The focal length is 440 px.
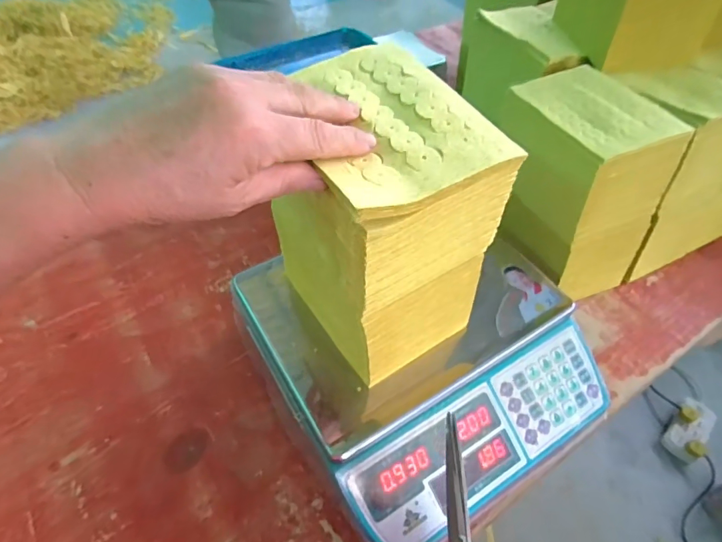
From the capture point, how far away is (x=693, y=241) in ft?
2.072

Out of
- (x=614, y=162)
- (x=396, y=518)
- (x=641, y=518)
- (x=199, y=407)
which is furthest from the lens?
(x=641, y=518)

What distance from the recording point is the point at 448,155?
0.874ft

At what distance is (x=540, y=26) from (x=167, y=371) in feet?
2.219

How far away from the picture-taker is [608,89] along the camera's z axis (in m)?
0.498

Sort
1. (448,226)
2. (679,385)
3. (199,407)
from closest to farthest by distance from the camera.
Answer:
(448,226), (199,407), (679,385)

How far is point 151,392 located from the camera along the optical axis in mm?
501

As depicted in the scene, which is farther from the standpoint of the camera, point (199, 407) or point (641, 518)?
point (641, 518)

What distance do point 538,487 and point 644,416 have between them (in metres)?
0.430

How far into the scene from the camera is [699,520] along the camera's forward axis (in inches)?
47.55

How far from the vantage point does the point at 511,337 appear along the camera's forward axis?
43.8 centimetres

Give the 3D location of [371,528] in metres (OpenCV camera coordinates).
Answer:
(0.009, 0.220, 0.377)

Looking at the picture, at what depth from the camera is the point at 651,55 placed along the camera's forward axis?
539 mm

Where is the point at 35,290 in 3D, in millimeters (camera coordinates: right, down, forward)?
(-431, 25, 582)

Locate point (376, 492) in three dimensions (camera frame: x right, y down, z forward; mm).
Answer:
(14, 194, 386)

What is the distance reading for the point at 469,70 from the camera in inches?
26.93

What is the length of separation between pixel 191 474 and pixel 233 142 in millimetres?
377

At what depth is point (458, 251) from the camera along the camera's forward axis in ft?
1.070

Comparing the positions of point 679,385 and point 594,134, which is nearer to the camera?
point 594,134

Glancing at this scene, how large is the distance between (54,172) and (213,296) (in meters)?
0.400

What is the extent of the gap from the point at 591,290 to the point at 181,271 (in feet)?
1.839

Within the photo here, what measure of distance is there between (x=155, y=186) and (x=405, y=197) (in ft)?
0.417

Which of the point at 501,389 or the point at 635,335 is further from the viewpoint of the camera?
the point at 635,335
